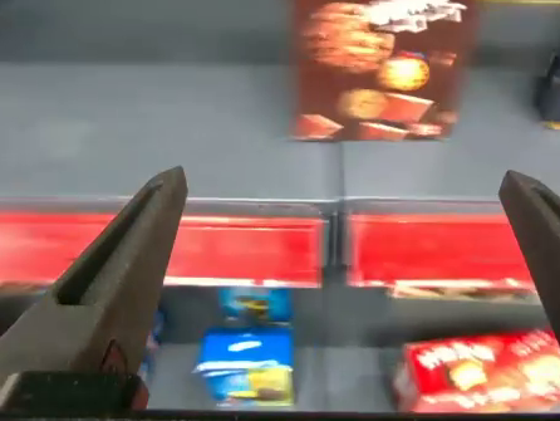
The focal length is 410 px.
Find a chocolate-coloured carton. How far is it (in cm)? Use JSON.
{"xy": [384, 19], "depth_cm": 20.4}
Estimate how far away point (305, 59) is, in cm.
21.8
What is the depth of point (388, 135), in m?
0.252
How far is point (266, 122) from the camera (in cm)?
26.8
